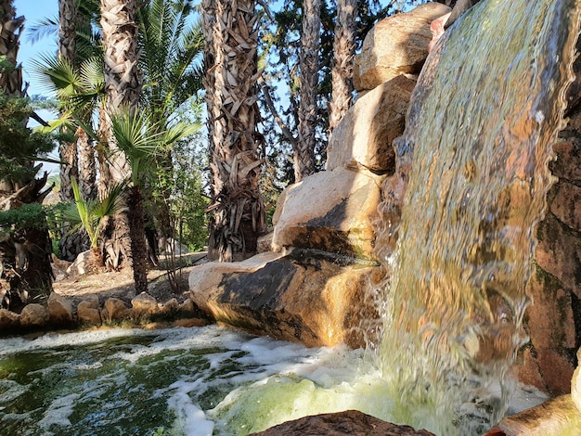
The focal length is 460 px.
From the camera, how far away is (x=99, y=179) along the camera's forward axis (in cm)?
757

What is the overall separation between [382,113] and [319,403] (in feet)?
9.92

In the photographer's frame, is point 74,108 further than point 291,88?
No

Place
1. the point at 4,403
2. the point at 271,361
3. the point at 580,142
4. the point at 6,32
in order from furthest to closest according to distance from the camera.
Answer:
the point at 6,32 → the point at 271,361 → the point at 4,403 → the point at 580,142

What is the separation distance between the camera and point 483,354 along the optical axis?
2787 mm

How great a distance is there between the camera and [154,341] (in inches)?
177

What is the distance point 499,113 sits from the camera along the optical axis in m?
3.02

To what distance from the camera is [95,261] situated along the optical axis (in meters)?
8.09

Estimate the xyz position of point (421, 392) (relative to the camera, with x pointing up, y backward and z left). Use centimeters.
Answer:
(-111, -293, -84)

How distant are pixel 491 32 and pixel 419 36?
1786 millimetres

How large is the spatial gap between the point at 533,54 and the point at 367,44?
9.27ft

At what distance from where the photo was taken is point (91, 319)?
5016 mm

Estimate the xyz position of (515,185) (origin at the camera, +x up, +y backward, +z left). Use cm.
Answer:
(20, -280, -137)

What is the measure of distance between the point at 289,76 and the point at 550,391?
16.0 metres

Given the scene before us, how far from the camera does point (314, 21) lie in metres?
11.5

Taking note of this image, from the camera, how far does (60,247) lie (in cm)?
1192

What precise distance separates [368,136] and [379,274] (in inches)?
59.5

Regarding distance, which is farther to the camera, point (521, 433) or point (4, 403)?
point (4, 403)

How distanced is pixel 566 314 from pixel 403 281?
1.28m

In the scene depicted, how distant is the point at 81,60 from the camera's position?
1388 centimetres

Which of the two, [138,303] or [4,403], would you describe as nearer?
[4,403]

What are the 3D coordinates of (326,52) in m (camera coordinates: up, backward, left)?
(5.75, -16.00, -1.24)

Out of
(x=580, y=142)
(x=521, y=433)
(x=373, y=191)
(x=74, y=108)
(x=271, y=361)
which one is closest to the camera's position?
(x=521, y=433)
